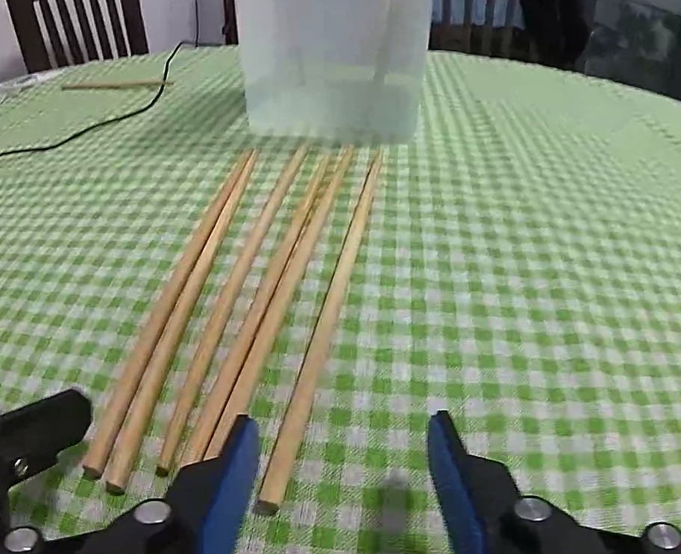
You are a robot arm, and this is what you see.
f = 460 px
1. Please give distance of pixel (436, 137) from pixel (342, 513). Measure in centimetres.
28.9
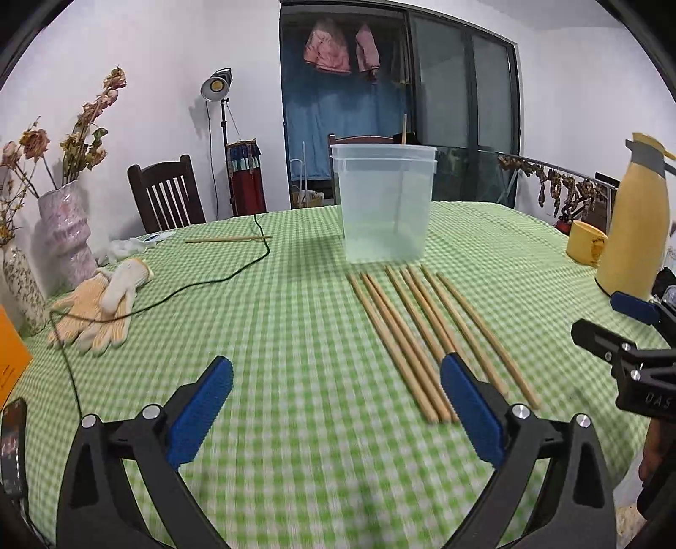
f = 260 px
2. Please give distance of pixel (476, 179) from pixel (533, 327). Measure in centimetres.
250.7
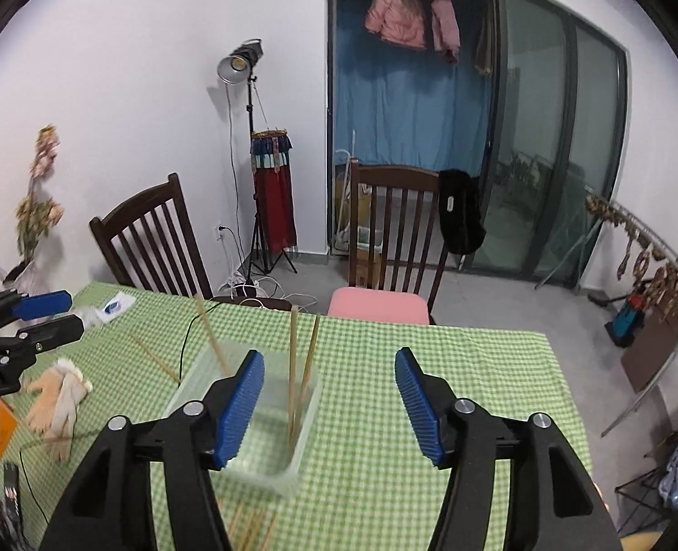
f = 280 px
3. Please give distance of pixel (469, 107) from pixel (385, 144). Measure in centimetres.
102.0
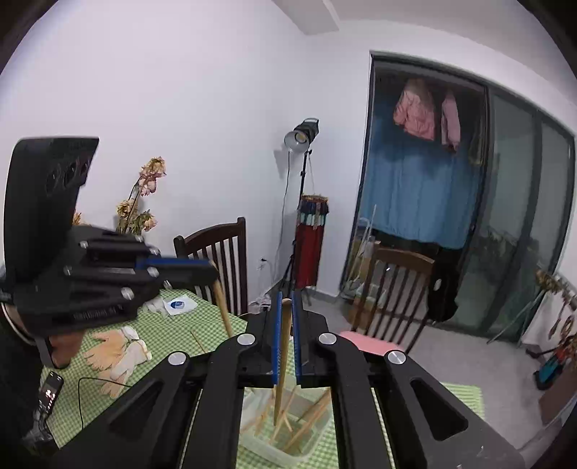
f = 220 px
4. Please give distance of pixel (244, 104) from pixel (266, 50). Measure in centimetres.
47.3
